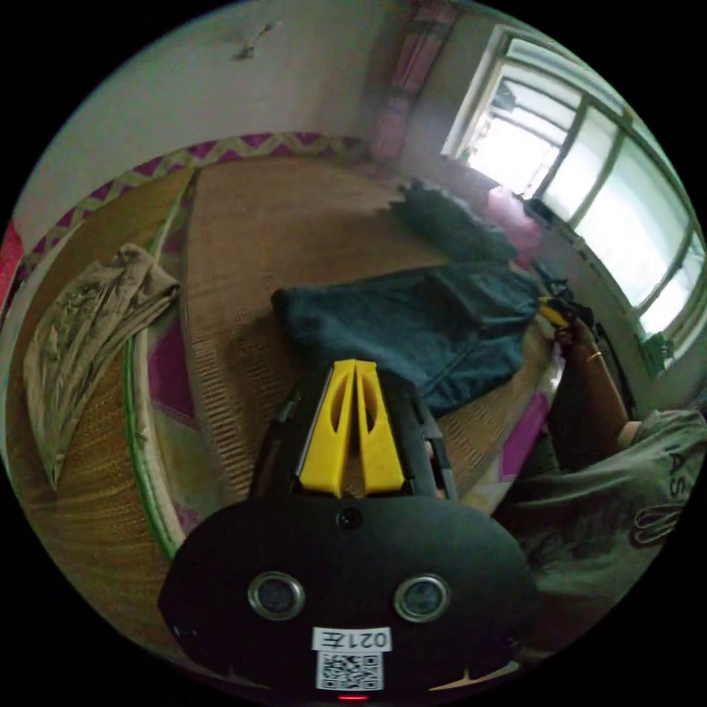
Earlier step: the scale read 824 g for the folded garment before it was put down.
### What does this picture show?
A fisheye view shows a yellow-fingered gripper above a woven mat with clothing laid out on it, while a person works at the right near a window.

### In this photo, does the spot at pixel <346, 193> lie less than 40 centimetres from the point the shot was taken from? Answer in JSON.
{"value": false}

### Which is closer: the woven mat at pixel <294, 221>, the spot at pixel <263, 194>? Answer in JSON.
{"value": "woven mat at pixel <294, 221>"}

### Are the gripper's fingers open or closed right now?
Closed, or nearly so

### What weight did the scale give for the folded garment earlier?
824 g

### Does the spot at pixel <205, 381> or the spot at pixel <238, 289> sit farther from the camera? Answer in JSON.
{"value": "spot at pixel <238, 289>"}

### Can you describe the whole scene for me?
A black gripper with yellow fingers reaches over a woven mat in a room with pale walls and a bright window. A dark blue garment lies spread in front of it, with a crumpled beige cloth off to the left and another dark heap farther back. On the right, a person in a dark grey-green shirt reaches toward the blue garment with a second yellow-tipped tool.

